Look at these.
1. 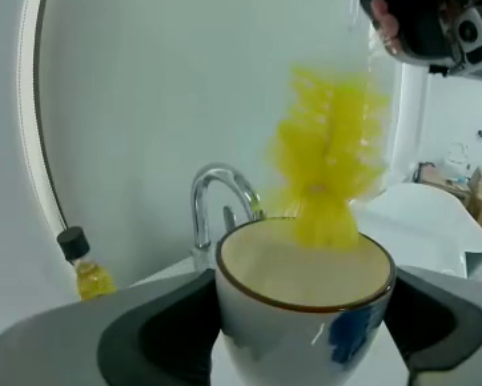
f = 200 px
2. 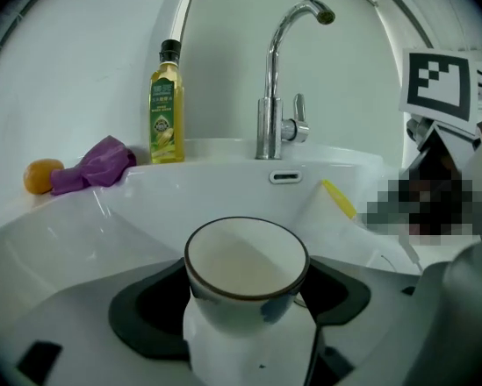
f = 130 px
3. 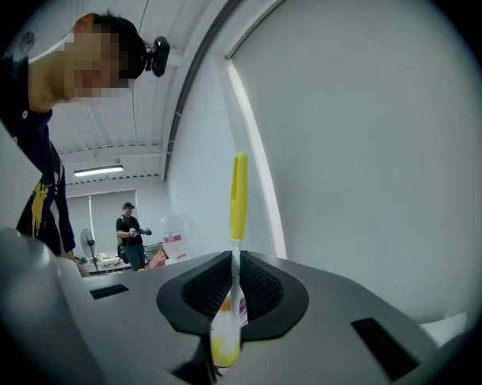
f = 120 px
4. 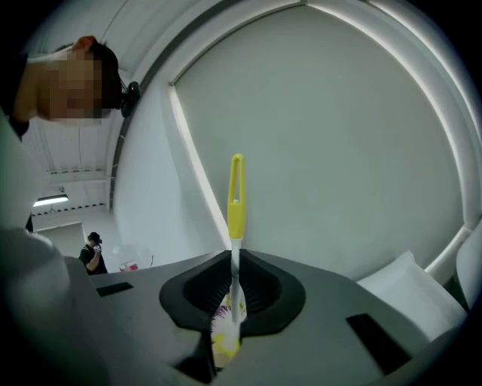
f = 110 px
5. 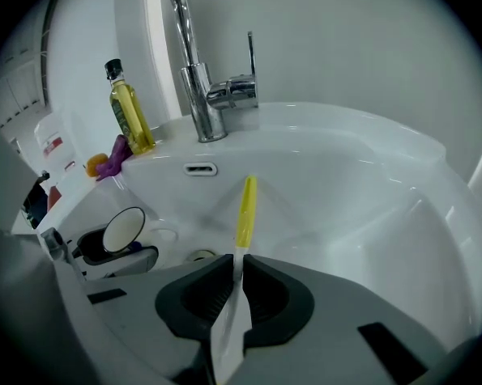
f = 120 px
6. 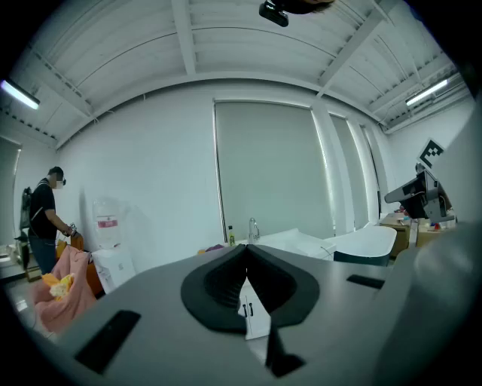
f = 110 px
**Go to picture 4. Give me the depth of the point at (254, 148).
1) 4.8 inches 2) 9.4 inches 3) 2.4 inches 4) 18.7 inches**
4)

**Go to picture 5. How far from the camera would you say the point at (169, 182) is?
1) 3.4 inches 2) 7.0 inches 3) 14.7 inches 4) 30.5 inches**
2)

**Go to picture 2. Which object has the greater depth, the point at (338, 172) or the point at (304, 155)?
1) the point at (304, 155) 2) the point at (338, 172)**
1)

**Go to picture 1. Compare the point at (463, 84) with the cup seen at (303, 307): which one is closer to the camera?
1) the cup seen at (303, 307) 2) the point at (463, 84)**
1)

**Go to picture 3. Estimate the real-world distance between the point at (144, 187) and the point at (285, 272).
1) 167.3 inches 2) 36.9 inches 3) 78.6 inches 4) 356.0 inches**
1)

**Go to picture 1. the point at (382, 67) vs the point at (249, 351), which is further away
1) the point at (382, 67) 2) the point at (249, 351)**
1)

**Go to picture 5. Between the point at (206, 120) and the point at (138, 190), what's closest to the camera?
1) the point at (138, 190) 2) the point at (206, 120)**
2)

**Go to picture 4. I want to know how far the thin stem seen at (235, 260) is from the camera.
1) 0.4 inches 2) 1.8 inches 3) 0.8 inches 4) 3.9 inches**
4)

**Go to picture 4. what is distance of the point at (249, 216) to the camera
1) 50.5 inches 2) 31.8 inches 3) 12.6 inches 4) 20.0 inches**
4)

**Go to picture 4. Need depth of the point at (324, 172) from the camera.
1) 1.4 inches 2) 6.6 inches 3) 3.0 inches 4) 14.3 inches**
4)

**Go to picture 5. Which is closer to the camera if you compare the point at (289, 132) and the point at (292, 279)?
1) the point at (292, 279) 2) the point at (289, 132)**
1)

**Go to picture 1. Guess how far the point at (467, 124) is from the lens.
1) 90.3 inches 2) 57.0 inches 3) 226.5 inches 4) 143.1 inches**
1)

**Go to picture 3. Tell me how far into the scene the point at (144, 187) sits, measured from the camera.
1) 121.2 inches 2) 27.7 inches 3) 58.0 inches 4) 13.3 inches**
1)

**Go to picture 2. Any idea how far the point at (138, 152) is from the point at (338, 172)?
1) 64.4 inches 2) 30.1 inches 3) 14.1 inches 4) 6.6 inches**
3)

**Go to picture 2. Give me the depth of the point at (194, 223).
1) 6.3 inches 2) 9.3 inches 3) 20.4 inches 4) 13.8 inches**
1)

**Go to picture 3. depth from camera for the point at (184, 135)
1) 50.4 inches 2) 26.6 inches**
1)

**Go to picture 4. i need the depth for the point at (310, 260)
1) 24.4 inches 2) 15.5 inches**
2)

